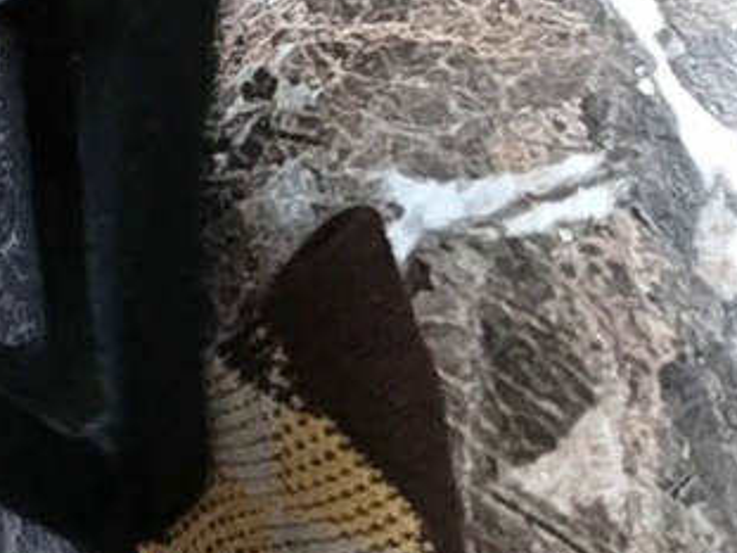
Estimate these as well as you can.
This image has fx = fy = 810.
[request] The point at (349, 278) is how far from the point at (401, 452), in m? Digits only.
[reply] 0.023
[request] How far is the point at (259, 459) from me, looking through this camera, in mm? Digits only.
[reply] 86
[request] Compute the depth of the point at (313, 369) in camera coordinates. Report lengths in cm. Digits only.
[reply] 8.9
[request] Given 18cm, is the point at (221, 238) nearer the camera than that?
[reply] yes
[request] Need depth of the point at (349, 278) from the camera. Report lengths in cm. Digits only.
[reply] 9.9
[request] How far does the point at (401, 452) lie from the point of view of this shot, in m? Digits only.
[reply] 0.088
